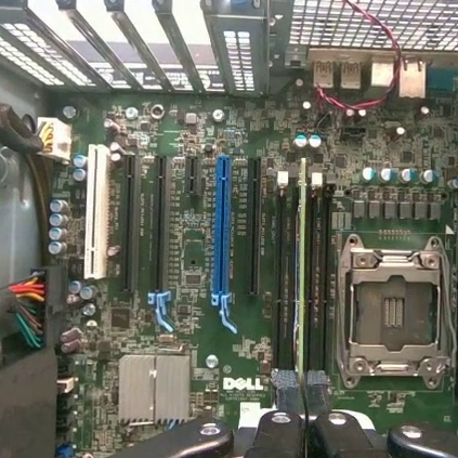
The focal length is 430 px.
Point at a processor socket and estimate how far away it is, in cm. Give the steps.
Location: (392, 309)
Edge pixels: (393, 374), (394, 250)
Size in the image = √((394 − 393)² + (374 − 250)²) = 124 px
Real size ≈ 8.3 cm
Depth = focal length × real size ÷ size in the image = 430 × 8.3 ÷ 124 = 28.8 cm
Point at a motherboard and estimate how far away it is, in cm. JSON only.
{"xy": [194, 274], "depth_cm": 28.5}
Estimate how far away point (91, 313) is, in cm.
28.1
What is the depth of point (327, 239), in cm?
28.6
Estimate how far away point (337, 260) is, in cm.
28.5
